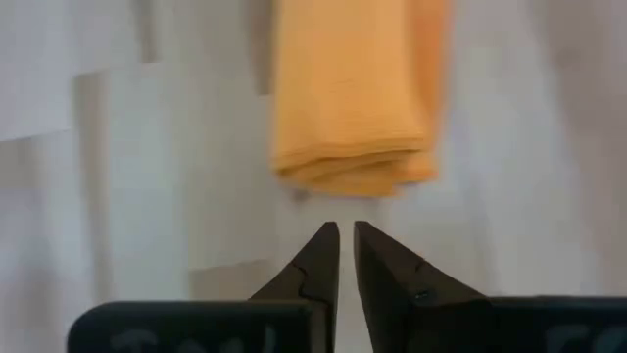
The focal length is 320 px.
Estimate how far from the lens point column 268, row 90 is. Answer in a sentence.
Measured from the camera, point column 268, row 90 is 147 mm away.
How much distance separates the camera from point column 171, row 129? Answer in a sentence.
Point column 171, row 129 sits 148 mm from the camera.
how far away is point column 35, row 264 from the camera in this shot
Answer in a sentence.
Point column 35, row 264 is at a depth of 145 mm.
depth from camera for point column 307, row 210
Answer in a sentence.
Relative to the camera, point column 307, row 210 sits at a depth of 141 mm.
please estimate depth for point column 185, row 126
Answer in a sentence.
Measured from the camera, point column 185, row 126 is 148 mm away.
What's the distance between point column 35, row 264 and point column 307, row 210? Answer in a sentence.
The distance of point column 35, row 264 from point column 307, row 210 is about 128 mm.
